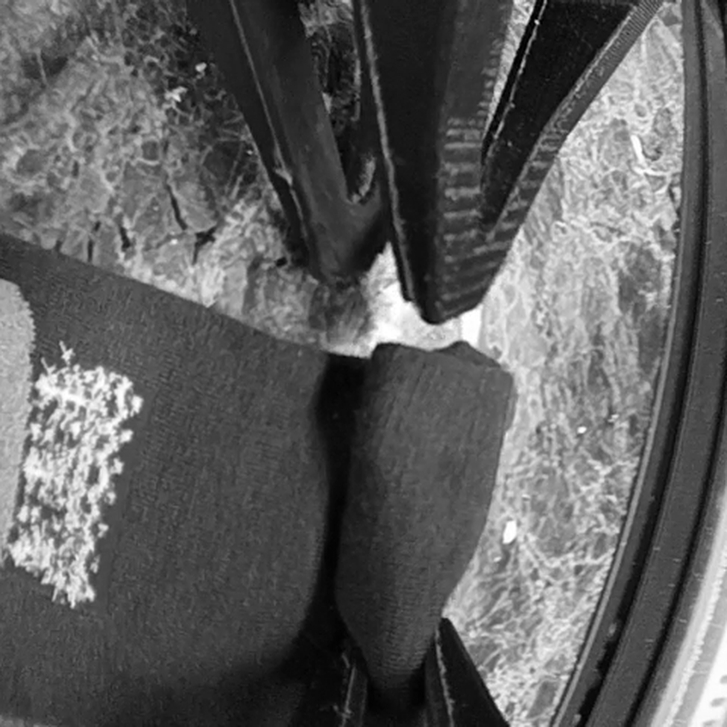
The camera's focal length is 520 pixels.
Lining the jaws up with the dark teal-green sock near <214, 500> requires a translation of 3.0 cm left and 3.0 cm up.
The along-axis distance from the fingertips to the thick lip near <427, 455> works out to 0.8 cm.
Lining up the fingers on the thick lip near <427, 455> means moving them 0.5 cm right and 3.8 cm up.
